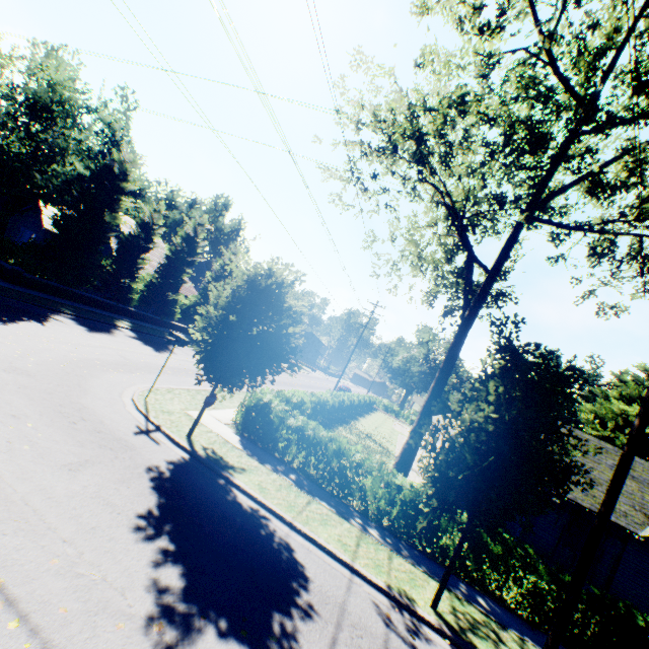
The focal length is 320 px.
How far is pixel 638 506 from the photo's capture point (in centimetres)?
1833

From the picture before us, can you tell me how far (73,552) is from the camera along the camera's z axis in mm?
4816

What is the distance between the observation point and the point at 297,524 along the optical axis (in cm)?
840

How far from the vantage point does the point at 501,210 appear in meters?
15.6

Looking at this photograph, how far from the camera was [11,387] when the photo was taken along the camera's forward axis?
26.8ft

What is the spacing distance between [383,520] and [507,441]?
6460mm

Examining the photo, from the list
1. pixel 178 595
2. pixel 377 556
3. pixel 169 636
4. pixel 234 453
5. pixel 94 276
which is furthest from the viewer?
pixel 94 276

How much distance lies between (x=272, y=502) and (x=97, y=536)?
4.46 meters

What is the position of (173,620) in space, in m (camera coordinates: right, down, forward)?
(-2.13, 4.17, 4.58)

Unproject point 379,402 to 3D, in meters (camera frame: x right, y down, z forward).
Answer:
(11.24, 15.78, 66.00)

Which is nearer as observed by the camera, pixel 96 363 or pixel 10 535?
pixel 10 535

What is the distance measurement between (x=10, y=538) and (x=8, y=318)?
11809 millimetres

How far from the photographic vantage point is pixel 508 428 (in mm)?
7277

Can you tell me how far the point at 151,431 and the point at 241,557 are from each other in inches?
193

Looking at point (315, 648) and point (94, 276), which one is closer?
point (315, 648)

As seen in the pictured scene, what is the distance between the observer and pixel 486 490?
281 inches

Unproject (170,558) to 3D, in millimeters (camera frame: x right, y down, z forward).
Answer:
(-2641, 4018, 5578)

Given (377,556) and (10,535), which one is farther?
(377,556)

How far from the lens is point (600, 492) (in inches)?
733

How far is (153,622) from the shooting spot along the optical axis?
4418 millimetres

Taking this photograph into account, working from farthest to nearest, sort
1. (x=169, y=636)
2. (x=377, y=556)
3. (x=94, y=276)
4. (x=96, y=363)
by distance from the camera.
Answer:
(x=94, y=276), (x=96, y=363), (x=377, y=556), (x=169, y=636)

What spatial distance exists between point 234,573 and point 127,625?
6.78ft

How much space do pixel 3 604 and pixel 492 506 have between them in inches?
312
